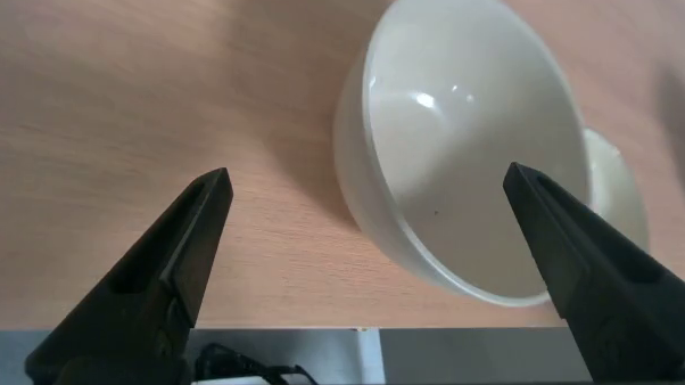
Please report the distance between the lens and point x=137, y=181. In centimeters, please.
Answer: Approximately 14.1 centimeters
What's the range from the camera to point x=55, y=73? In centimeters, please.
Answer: Approximately 13.2 centimeters
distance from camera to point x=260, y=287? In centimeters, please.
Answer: Approximately 15.8 centimeters
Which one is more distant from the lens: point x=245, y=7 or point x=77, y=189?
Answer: Point x=245, y=7
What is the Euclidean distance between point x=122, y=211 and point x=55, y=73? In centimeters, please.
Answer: Approximately 5.4 centimeters
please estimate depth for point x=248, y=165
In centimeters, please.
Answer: Approximately 16.2 centimeters
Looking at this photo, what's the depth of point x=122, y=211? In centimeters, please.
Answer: Approximately 13.7 centimeters
